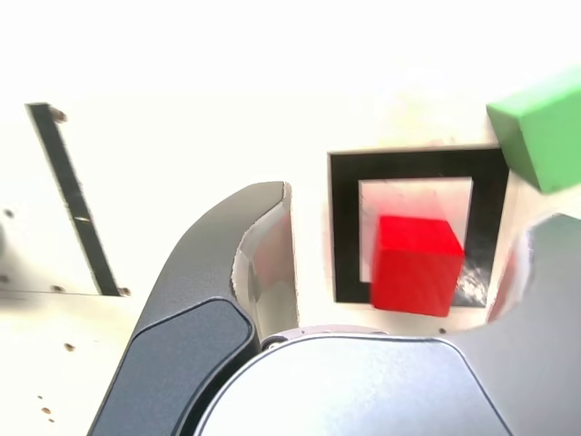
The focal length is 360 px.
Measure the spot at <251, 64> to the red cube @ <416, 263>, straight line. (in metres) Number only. 0.136
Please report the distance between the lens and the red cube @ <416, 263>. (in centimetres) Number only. 17.9
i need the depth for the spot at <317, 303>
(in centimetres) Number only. 25.0
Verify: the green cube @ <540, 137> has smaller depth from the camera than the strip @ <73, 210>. yes
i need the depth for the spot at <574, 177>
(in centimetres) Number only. 14.8
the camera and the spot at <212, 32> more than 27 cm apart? no
